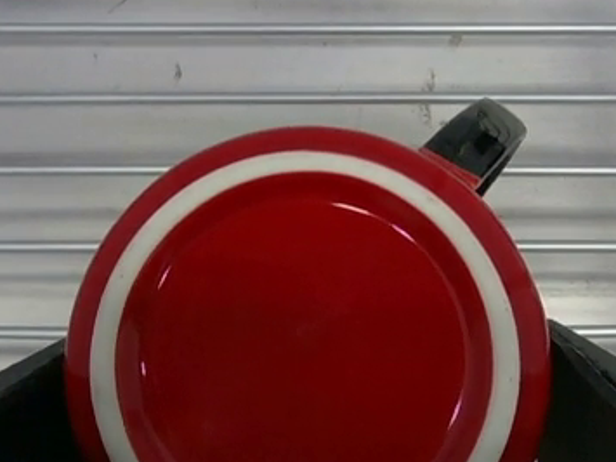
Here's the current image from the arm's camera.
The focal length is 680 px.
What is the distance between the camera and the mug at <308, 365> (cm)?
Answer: About 11 cm
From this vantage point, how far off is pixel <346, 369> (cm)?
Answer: About 11 cm
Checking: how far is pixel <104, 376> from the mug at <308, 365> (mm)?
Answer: About 32 mm
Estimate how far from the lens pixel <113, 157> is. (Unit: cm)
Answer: About 26 cm
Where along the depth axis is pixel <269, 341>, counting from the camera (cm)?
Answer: About 11 cm
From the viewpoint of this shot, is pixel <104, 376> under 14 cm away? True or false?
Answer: True
